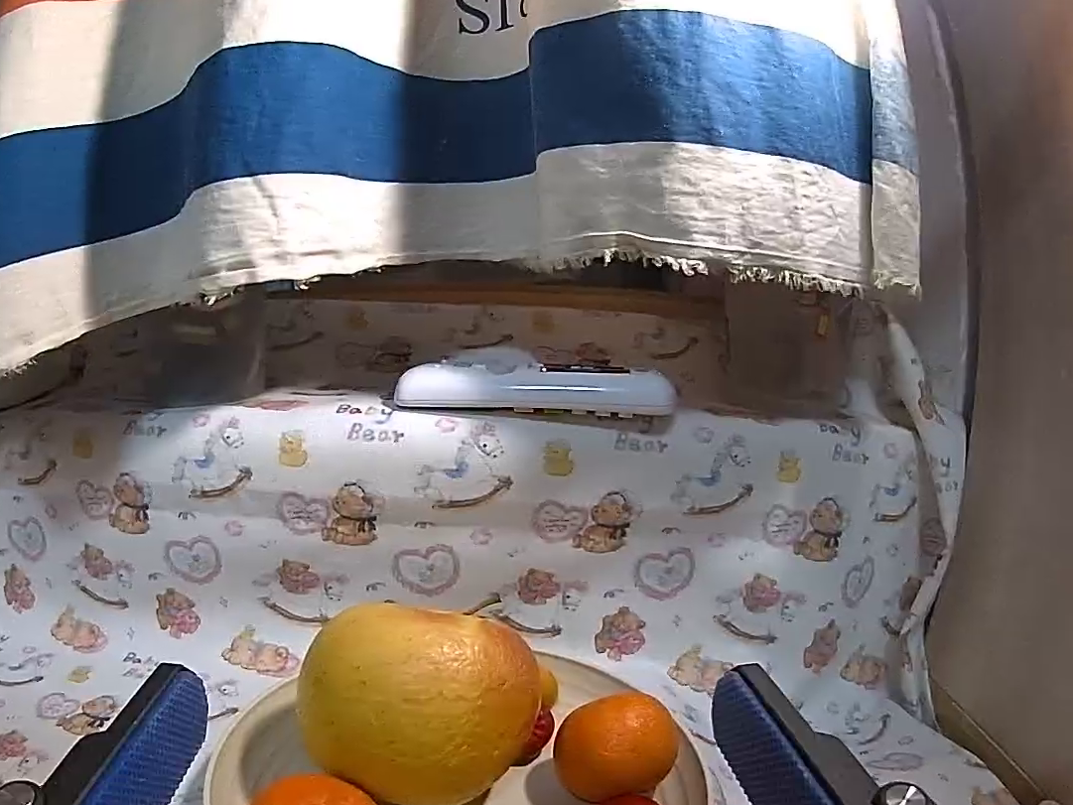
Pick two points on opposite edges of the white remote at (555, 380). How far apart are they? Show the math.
Actual size ≈ 13.4 cm
Opposite edges: (402, 375), (672, 385)
Size in the image = √((672 − 402)² + (385 − 375)²) = 270 px
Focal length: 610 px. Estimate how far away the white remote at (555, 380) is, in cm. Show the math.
Depth = focal length × actual size / size in the image = 610 × 13.4 / 270 = 30.3 cm
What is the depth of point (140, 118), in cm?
23.2
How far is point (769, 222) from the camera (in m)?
0.21
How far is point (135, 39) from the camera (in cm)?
21.7
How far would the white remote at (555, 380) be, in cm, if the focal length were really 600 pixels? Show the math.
Depth = focal length × actual size / size in the image = 600 × 13.4 / 270 = 29.8 cm
